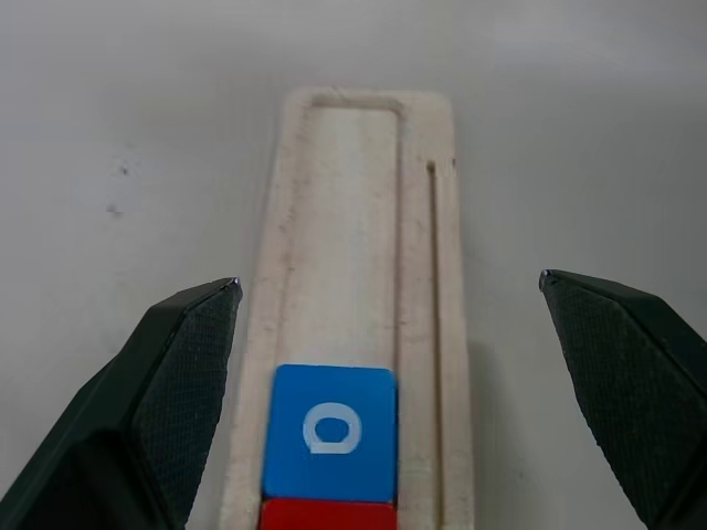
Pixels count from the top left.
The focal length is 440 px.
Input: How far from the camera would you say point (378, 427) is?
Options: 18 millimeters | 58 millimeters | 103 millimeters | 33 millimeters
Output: 103 millimeters
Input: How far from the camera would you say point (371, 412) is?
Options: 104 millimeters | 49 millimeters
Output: 104 millimeters
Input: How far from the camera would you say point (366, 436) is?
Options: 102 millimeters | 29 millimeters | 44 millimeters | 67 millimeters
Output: 102 millimeters
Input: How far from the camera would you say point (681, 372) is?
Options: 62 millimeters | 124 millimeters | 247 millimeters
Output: 62 millimeters
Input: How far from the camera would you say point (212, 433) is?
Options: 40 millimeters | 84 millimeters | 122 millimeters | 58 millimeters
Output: 84 millimeters
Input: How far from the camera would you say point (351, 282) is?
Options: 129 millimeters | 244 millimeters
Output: 129 millimeters
